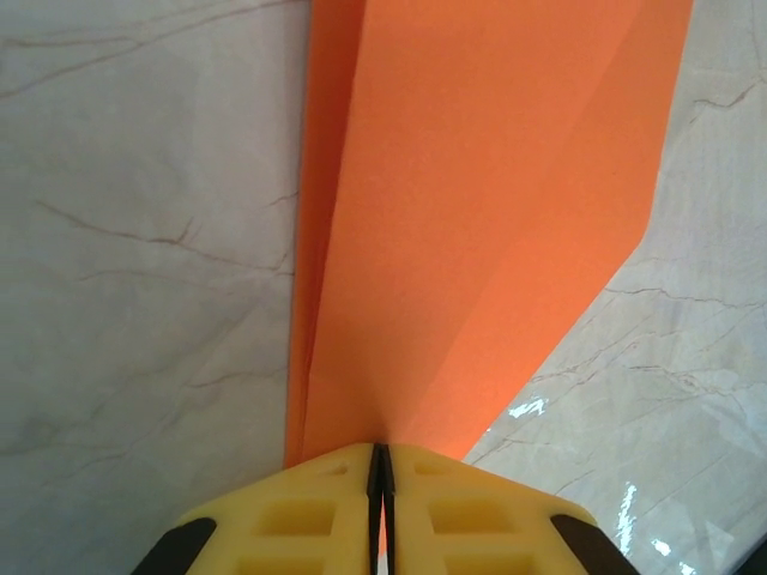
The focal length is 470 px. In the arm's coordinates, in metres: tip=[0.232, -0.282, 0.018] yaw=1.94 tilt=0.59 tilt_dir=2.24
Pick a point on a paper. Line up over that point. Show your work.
Paper: pixel (479, 216)
Going straight down, the gripper lands at: (374, 460)
Offset right in the image ≈ 0.020 m
Offset up in the image ≈ 0.048 m
Image right, in the arm's axes = (cos(yaw), sin(yaw)) = (cos(1.94), sin(1.94)) = (-0.361, 0.933)
Image up, in the arm's axes = (-sin(yaw), cos(yaw)) = (-0.933, -0.361)
Move = offset right × image right + offset up × image up = 0.020 × (-0.361, 0.933) + 0.048 × (-0.933, -0.361) = (-0.052, 0.001) m
New position = tip + move = (0.232, -0.282) + (-0.052, 0.001) = (0.180, -0.281) m
Length of the move = √((-0.052)² + 0.001²) = 0.052 m
Lined up before the move (within 0.02 m)? 0.052 ≥ 0.02, so no
